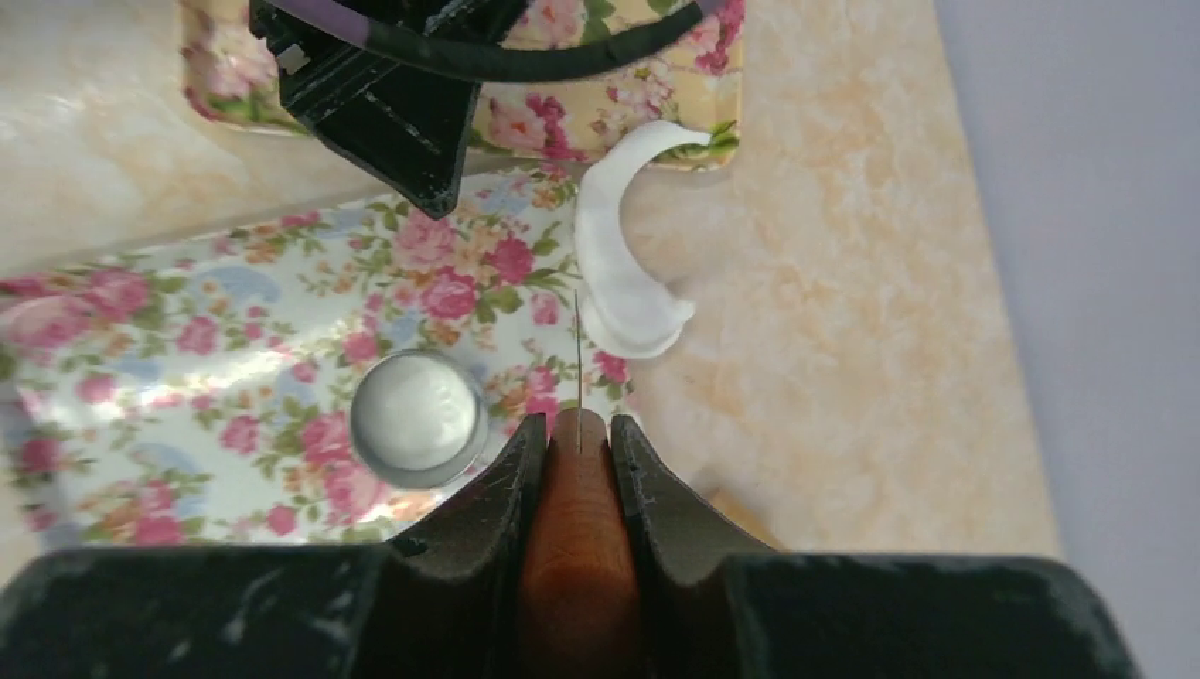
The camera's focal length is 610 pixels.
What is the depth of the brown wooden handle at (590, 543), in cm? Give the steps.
True size ≈ 1.3 cm
Opposite edges: (527, 548), (628, 541)
Apparent size = √((628 − 527)² + (548 − 541)²) = 101 px
Depth = focal length × true size ÷ apparent size = 610 × 1.3 ÷ 101 = 7.9 cm
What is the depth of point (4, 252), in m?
0.282
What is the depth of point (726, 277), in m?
0.393
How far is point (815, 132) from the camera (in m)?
0.406
